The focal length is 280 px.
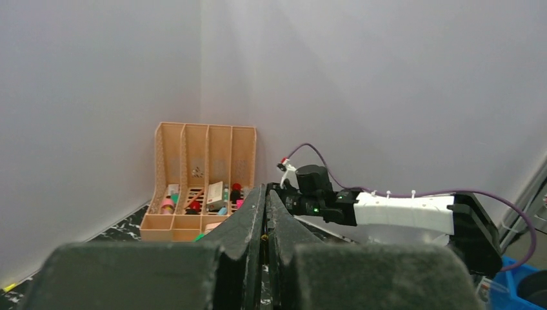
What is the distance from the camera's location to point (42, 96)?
2.089 feet

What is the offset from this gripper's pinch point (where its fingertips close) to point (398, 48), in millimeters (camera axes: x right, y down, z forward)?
(329, -290, 544)

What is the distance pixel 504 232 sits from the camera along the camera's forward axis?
711 millimetres

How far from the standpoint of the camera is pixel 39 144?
661mm

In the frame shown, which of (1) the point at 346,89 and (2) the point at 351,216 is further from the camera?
(1) the point at 346,89

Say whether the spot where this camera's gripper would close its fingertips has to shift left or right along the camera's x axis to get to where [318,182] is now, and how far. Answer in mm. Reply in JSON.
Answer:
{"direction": "right", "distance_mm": 114}

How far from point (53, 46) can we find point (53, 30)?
0.033 m

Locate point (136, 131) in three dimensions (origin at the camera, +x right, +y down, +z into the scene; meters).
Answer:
(-0.425, -0.085, 0.894)

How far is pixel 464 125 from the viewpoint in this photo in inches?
27.05

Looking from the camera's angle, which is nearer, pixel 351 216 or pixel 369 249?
pixel 369 249

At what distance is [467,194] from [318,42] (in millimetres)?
529

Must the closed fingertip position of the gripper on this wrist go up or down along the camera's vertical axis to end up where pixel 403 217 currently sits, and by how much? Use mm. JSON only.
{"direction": "down", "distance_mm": 96}

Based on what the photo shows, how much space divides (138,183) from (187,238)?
0.945 feet

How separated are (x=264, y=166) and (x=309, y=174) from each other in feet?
1.440

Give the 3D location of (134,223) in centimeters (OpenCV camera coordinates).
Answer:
(-43.5, 21.2, 90.1)

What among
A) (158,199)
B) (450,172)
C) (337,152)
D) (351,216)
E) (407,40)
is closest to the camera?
(351,216)

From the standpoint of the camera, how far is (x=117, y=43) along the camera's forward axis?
74.7cm

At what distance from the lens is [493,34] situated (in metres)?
0.598

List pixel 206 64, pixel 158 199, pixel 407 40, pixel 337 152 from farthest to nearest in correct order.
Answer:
1. pixel 206 64
2. pixel 158 199
3. pixel 337 152
4. pixel 407 40

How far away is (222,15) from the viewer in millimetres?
901

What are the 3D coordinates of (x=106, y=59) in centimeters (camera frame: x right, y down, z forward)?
(-43.1, -26.1, 73.6)

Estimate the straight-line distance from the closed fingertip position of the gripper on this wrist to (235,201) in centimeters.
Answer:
90.6

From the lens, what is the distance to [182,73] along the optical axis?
983 mm

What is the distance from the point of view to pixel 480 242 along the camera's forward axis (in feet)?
1.498

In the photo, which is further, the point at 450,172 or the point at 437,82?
the point at 450,172

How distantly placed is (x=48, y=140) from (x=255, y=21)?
2.131 ft

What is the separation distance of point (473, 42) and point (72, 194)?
107.8 centimetres
